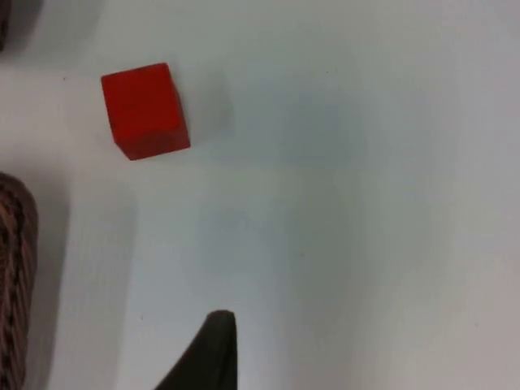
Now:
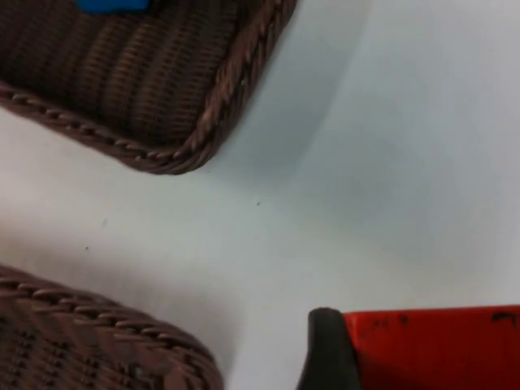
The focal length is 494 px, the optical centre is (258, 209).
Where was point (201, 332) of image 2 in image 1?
[33, 194]
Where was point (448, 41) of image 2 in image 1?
out of view
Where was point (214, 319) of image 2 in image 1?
[42, 181]
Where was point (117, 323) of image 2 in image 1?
out of view
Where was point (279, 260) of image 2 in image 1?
[85, 121]
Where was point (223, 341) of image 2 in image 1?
[53, 196]
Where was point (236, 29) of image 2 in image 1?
out of view
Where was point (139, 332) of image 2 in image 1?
out of view
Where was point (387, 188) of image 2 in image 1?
[163, 41]
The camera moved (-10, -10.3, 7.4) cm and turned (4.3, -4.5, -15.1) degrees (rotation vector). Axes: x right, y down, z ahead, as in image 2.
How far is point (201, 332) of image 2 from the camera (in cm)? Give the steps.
Match in image 1: (33, 194)
Lens distortion: small
Corrected for the turn = (33, 194) rotated by (-4.3, 4.5, 15.1) degrees = (85, 179)
Shift in y = 179 − 332 = -153 px
Pixels from centre = 179 − 209 = -30 px
Depth = (focal length × move down − pixels from centre × move ahead) / shift = (494 × (-10.3) − (-30) × 7.4) / (-153) = (-5088.2 − (-222)) / (-153) = -4866.2 / (-153) = 31.8 cm
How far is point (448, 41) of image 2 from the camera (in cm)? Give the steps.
Match in image 1: out of view, so can't triangulate
Depth by eye ≈ 37.5 cm
